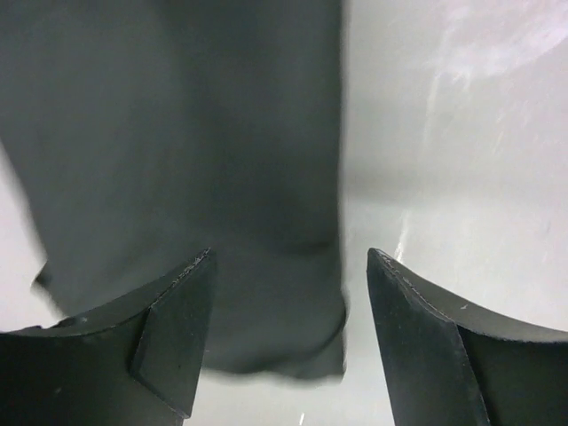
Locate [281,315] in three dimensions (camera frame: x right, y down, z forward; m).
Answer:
(-0.004, 0.055, 0.186)

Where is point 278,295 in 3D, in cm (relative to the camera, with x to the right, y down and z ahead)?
(-0.5, 4.4, 18.5)

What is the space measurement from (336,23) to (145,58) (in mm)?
94

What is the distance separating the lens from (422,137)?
0.555ft

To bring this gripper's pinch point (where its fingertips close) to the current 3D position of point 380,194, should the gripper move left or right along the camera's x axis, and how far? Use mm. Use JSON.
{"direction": "right", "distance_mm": 48}

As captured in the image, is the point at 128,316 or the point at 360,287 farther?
the point at 360,287

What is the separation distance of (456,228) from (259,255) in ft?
0.34

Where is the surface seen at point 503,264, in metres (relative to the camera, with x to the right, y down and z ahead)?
(0.113, 0.026, 0.180)

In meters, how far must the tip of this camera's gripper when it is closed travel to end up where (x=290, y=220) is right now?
0.03

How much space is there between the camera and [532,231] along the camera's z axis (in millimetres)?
172

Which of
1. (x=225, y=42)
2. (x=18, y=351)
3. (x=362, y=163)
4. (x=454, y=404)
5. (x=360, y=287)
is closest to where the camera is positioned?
(x=18, y=351)

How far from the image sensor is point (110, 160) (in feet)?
0.63

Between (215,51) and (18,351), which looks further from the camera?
(215,51)

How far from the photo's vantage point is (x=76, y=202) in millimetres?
203

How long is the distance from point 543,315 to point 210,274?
177 millimetres

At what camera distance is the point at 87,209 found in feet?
0.67

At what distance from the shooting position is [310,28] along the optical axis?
0.15 meters

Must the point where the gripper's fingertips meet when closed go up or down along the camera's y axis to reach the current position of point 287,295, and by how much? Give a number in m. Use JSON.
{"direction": "down", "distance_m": 0.024}

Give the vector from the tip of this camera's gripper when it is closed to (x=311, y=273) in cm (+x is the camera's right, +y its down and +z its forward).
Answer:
(1.1, 1.2, 3.2)

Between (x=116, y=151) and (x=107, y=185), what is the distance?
21 mm

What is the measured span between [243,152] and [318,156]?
36 millimetres

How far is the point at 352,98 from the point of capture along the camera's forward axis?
0.560 feet

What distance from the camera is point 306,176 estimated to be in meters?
0.17

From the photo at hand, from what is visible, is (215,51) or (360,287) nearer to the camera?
(215,51)

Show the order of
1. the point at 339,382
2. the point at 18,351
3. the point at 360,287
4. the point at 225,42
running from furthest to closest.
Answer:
the point at 339,382
the point at 360,287
the point at 225,42
the point at 18,351

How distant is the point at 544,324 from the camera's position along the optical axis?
0.19 metres

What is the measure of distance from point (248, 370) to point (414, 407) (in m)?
0.12
